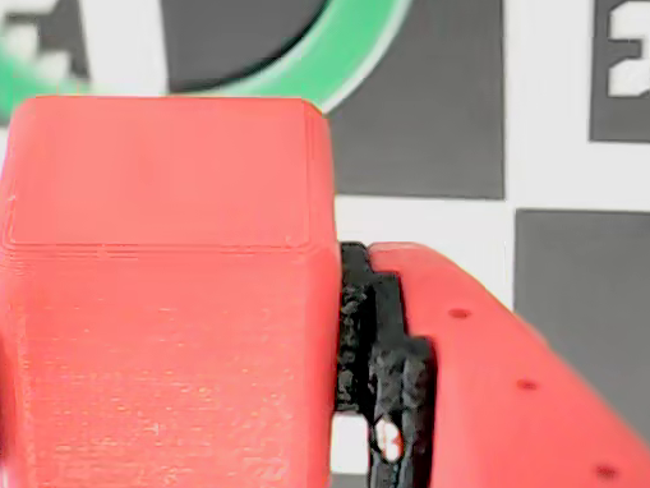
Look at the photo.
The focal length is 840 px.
Could you estimate how far the spot at (130, 282) is from the camera (mm)?
95 mm
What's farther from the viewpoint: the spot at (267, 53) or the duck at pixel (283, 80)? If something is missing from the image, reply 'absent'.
absent
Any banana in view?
No
At which pixel can you see the green circle, and how far away, in mm? If something is missing from the image, reply 'absent'.
(365, 32), 246 mm
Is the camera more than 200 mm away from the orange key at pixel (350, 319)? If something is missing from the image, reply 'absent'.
absent
I'm checking: the spot at (558, 256) further than 420 mm from the camera?
No
